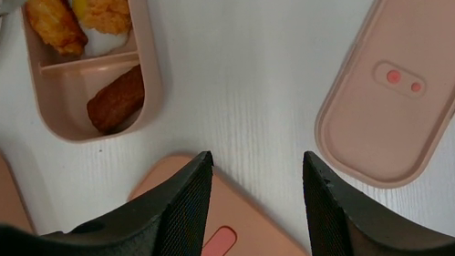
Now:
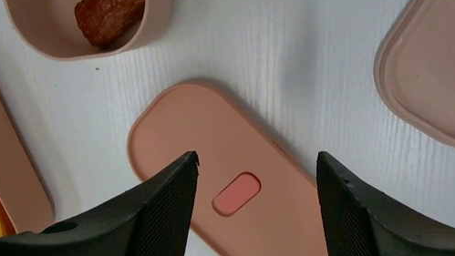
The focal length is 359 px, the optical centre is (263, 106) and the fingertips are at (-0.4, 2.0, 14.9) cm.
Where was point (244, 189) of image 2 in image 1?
[222, 241]
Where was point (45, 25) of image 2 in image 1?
[62, 118]
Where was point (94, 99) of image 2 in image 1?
[96, 176]
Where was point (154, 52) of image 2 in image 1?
[147, 134]
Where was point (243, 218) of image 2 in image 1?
out of view
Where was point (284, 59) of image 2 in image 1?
[248, 133]
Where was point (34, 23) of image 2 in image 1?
[55, 117]
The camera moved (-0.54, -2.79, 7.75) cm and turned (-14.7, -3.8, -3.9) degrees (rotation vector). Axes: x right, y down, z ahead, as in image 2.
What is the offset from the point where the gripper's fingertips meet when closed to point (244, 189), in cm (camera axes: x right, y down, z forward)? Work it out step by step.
In image 1: (222, 241)
Lens distortion: small
Corrected for the turn = (222, 241) rotated by (14.7, 3.8, 3.9) degrees = (242, 141)
Parallax in y = 141 - 189 = -48 px
Pixels from centre = 141 - 106 = 35 px
Depth = (focal length · move down - pixels from centre · move ahead) / parallax = (359 · (-2.79) - 35 · 7.75) / (-48) = (-1001.61 - 271.25) / (-48) = -1272.86 / (-48) = 26.5 cm
Right of the camera = (x - centre x) · depth / focal length = (244 - 263) · 26.5 / 359 = -1.4 cm
Down from the camera = (y - centre y) · depth / focal length = (189 - 106) · 26.5 / 359 = 6.1 cm
From the fingertips = (right, down, depth) - fingertips = (-1.4, 6.1, 26.5) - (-0.4, 2.0, 14.9) = (-1.0, 4.1, 11.6) cm
If I closed now, would that point be between the fingertips? no
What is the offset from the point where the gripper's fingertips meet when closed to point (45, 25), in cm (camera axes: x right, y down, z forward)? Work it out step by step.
In image 1: (62, 118)
Lens distortion: small
Corrected for the turn = (62, 118) rotated by (14.7, 3.8, 3.9) degrees = (90, 13)
Parallax in x = 90 - 45 = 45 px
Pixels from centre = 90 - 263 = -173 px
Depth = (focal length · move right - pixels from centre · move ahead) / parallax = (359 · (-0.54) - (-173) · 7.75) / 45 = (-193.86 - (-1340.75)) / 45 = 1146.89 / 45 = 25.5 cm
Right of the camera ≈ -15.7 cm
Down from the camera ≈ -5.9 cm
From the fingertips = (right, down, depth) - fingertips = (-15.7, -5.9, 25.5) - (-0.4, 2.0, 14.9) = (-15.3, -7.9, 10.6) cm
If I closed now, would that point be between the fingertips? no
